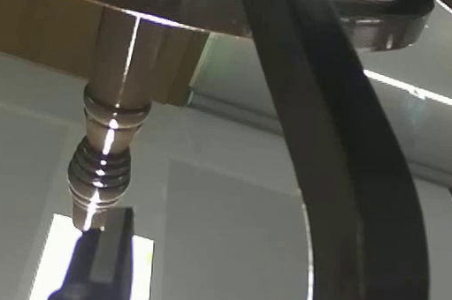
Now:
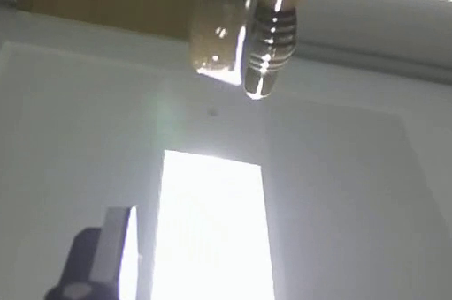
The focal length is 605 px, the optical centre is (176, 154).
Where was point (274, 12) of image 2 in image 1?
[103, 155]
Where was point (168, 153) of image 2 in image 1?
[58, 220]
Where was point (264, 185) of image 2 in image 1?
[155, 264]
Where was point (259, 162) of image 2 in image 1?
[154, 238]
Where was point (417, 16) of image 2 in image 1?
hidden
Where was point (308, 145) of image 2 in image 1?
[208, 222]
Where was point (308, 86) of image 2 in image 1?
[230, 147]
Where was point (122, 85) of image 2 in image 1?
[24, 137]
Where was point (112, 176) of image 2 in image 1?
out of view
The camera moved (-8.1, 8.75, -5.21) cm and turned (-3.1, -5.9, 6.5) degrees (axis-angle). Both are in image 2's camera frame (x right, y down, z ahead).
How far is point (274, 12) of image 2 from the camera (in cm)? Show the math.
Match in image 1: (103, 155)
Lens distortion: small
With the camera's turn undone = (103, 155) rotated by (3.1, 5.9, -6.5) degrees = (164, 127)
Shift in y = 127 − 12 = 115 px
Pixels from centre = 127 − 154 = -27 px
Depth = (focal length × move down − pixels from centre × move ahead) / shift = (605 × 8.75 − (-27) × (-5.21)) / 115 = (5293.75 − 140.67) / 115 = 5153.08 / 115 = 44.8 cm
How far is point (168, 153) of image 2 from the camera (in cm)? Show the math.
Match in image 1: (58, 220)
Lens distortion: small
With the camera's turn undone = (58, 220) rotated by (3.1, 5.9, -6.5) degrees = (128, 196)
Shift in y = 196 − 153 = 43 px
Pixels from centre = 196 − 154 = 42 px
Depth = (focal length × move down − pixels from centre × move ahead) / shift = (605 × 8.75 − 42 × (-5.21)) / 43 = (5293.75 − (-218.82)) / 43 = 5512.57 / 43 = 128.2 cm
